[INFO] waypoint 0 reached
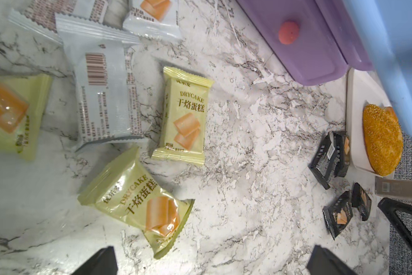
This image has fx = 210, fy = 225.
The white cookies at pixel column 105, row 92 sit 124 millimeters from the gripper's fingertips.
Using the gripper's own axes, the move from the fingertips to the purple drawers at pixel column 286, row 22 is 92 millimeters to the right, 95 millimeters up and 222 millimeters forward.
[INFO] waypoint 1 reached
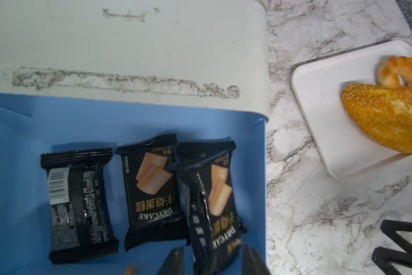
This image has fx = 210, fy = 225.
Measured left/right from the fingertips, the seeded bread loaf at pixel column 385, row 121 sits 298 millimeters to the right.
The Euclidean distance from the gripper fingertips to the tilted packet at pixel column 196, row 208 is 53 millimeters.
